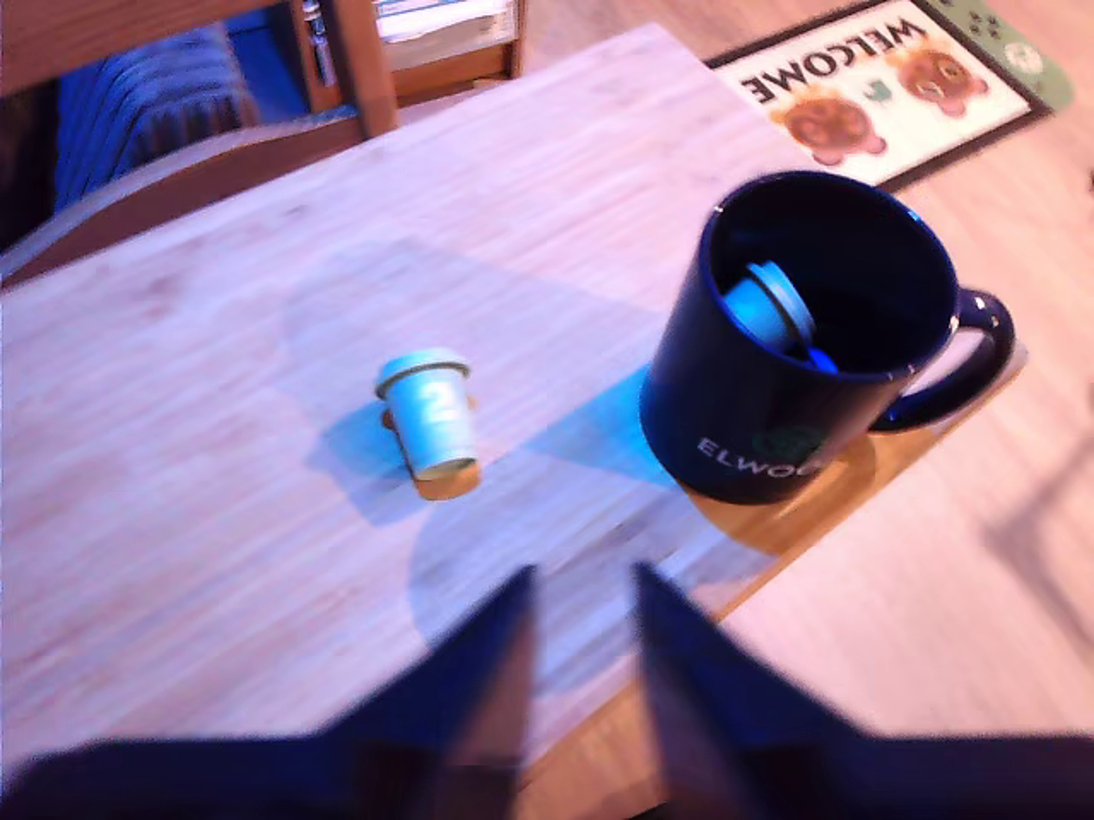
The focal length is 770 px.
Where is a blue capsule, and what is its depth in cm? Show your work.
Position in the image: (775, 315)
Opposite edges: (742, 278), (807, 343)
Span in pixels = sqrt((807 - 742)^2 + (343 - 278)^2) = 92 px
Actual span ≈ 3.3 cm
Depth = focal length * actual span / span in pixels = 770 * 3.3 / 92 = 27.6 cm
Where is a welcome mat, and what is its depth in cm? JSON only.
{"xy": [870, 77], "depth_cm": 154.3}
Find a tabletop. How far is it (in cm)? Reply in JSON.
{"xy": [188, 511], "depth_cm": 28.1}
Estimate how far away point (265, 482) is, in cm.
28.9
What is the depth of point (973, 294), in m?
0.253
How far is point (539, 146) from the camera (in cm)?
38.4
